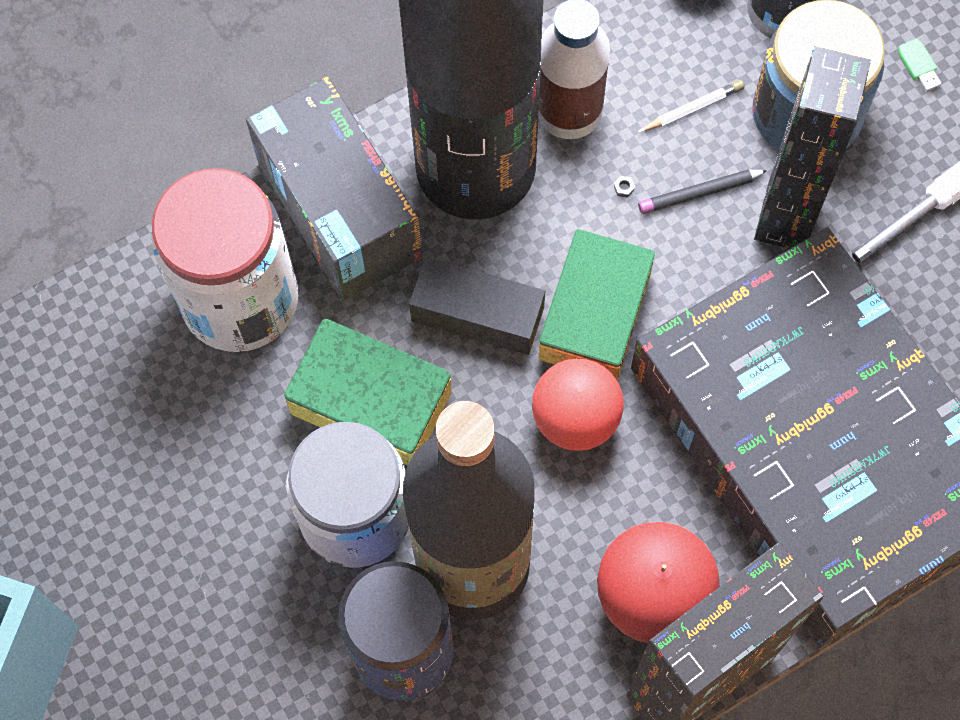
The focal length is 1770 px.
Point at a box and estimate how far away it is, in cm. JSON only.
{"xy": [816, 426], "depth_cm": 116.0}
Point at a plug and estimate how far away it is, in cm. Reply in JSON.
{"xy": [919, 64], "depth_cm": 130.7}
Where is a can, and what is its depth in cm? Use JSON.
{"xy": [397, 630], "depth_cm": 105.4}
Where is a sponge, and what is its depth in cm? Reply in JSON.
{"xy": [368, 387], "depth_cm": 119.4}
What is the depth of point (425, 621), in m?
1.06
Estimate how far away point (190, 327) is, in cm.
123.2
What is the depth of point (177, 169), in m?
2.02
